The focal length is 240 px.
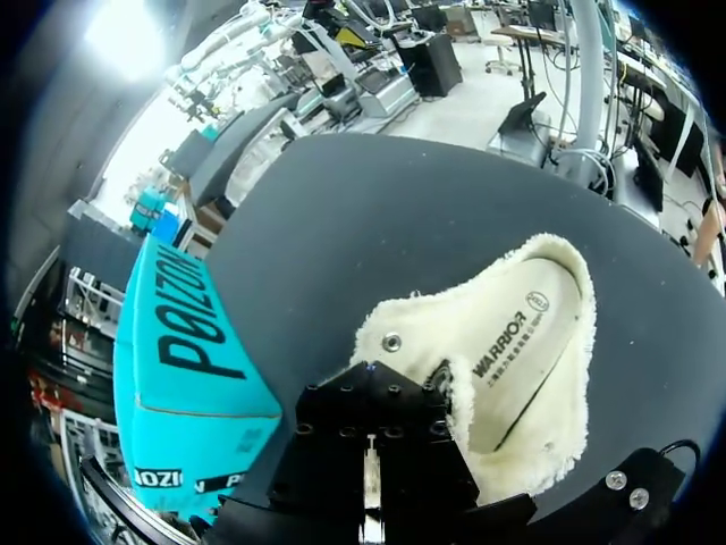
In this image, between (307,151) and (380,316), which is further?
(307,151)

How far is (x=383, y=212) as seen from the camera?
0.259 meters

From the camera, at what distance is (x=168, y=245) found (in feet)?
1.128

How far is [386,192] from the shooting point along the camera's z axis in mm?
270

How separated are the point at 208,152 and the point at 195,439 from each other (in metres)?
1.982

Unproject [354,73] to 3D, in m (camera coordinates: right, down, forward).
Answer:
(-0.121, -1.663, 1.409)

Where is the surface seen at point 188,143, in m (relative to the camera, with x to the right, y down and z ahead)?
(-1.375, -1.029, 1.214)

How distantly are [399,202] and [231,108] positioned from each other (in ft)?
14.577

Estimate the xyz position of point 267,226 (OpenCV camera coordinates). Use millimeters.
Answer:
(-168, -86, 363)

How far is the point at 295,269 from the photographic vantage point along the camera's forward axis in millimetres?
287

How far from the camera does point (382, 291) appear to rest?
0.220 metres

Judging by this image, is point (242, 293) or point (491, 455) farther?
point (242, 293)

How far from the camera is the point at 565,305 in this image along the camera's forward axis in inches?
4.62

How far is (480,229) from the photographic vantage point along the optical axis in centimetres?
20.0

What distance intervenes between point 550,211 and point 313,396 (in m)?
0.238

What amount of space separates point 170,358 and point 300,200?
28.4 cm

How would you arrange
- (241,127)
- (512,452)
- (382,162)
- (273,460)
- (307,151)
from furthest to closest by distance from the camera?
(241,127) → (307,151) → (382,162) → (273,460) → (512,452)

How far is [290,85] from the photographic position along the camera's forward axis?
2.478 meters

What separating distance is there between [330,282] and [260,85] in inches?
170.23

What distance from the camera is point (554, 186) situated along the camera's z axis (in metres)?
0.178

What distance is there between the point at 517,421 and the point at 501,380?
0.030 meters

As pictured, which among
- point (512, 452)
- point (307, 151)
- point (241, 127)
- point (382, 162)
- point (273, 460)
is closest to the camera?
point (512, 452)

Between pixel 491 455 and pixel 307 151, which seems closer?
pixel 491 455
